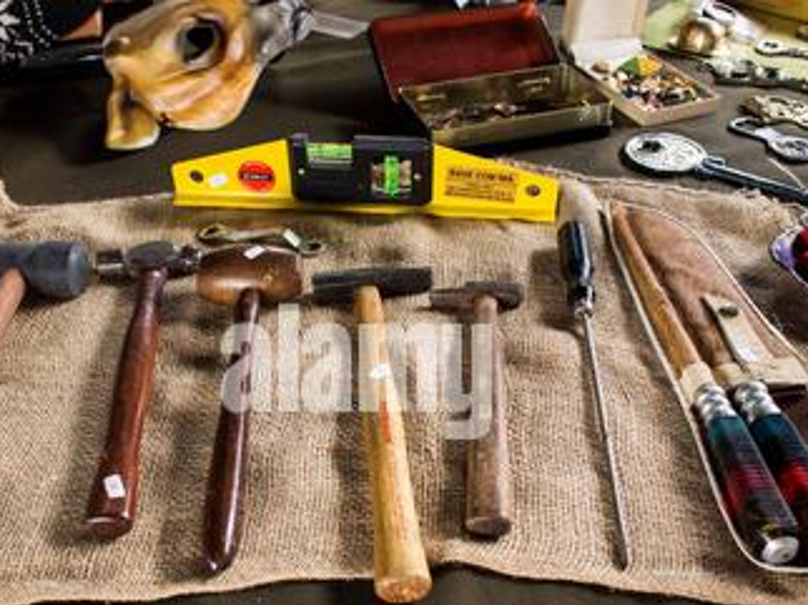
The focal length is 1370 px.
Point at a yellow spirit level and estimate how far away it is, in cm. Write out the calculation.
Pixel: (365, 179)
Edge pixels: (174, 169), (555, 189)
Size in pixels = √((555 − 174)² + (189 − 169)²) = 382 px
True size ≈ 25.9 cm
Distance from the camera = focal length × true size ÷ size in pixels = 1370 × 25.9 ÷ 382 = 92.9 cm
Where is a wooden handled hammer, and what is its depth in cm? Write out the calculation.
Pixel: (385, 428)
Edge pixels: (367, 269), (405, 601)
Size in pixels = √((405 − 367)² + (601 − 269)²) = 334 px
True size ≈ 18.0 cm
Distance from the camera = focal length × true size ÷ size in pixels = 1370 × 18.0 ÷ 334 = 73.8 cm
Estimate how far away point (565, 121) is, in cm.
100.4
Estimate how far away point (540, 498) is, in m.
0.74
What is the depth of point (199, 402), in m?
0.81
